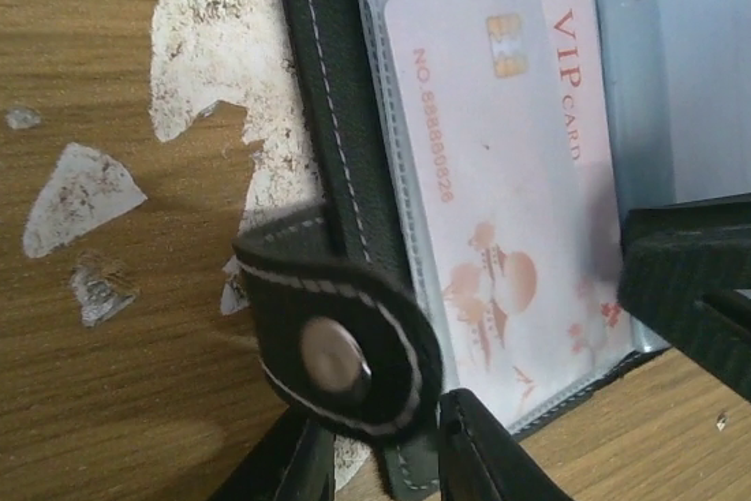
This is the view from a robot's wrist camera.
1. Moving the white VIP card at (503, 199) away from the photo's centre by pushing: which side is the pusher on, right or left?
left
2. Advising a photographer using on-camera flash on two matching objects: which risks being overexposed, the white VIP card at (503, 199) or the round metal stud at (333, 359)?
the round metal stud
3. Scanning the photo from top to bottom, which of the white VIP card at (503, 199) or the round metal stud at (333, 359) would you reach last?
the round metal stud
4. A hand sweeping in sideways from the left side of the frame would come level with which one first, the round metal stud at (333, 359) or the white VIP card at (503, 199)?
the round metal stud
